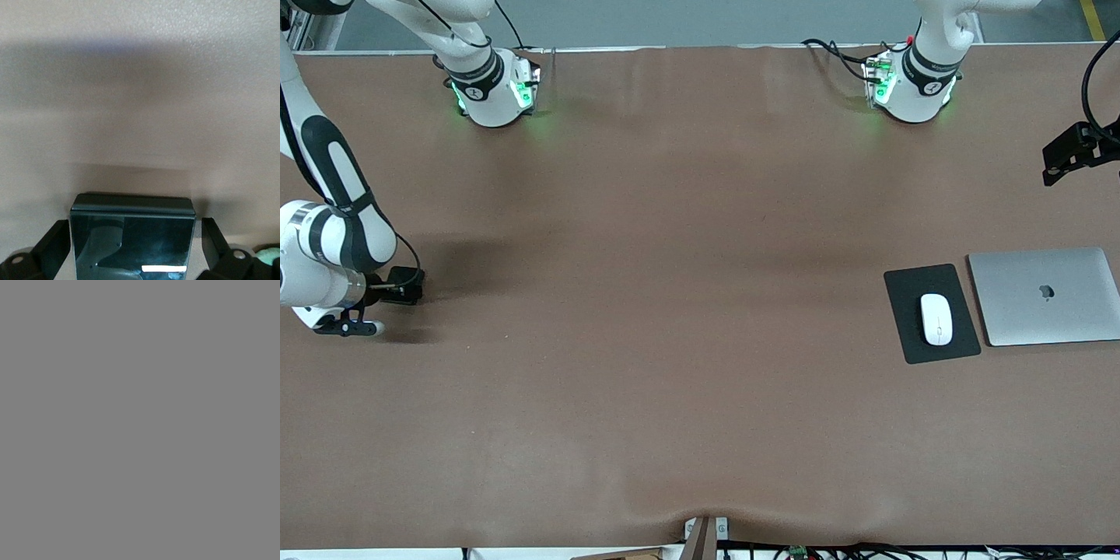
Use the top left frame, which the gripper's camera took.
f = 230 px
The separation between the fingertips and the glossy black rectangular phone seen at (133, 242) measures 3.2 cm.
